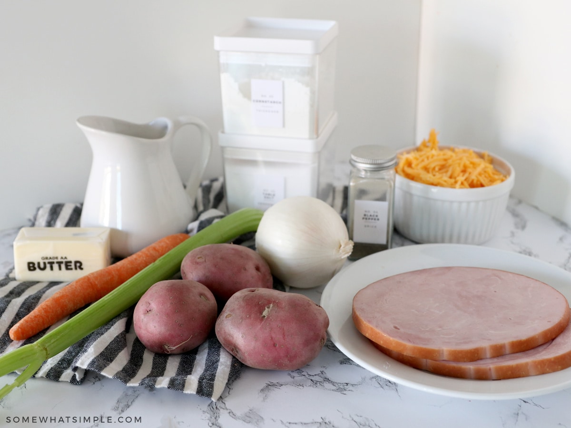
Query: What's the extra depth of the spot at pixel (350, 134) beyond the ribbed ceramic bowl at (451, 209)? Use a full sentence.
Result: Relative to the ribbed ceramic bowl at (451, 209), the spot at pixel (350, 134) is further back by 19.5 cm.
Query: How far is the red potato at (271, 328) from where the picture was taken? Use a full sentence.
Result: The z-distance from the camera to the red potato at (271, 328) is 62.5 cm.
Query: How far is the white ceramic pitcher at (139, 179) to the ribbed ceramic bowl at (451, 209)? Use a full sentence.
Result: In the real scene, the white ceramic pitcher at (139, 179) and the ribbed ceramic bowl at (451, 209) are separated by 29.6 cm, point to point.
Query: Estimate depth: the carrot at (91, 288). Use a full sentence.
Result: The camera sees the carrot at (91, 288) at a depth of 71.6 cm.
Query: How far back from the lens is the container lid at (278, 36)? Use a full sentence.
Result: The z-distance from the camera to the container lid at (278, 36) is 78.2 cm.
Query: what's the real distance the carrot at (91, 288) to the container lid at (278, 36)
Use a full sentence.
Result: The distance of the carrot at (91, 288) from the container lid at (278, 36) is about 29.2 cm.
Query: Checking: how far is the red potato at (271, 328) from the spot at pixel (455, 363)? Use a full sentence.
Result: The 3D distance between the red potato at (271, 328) and the spot at pixel (455, 363) comes to 13.9 cm.
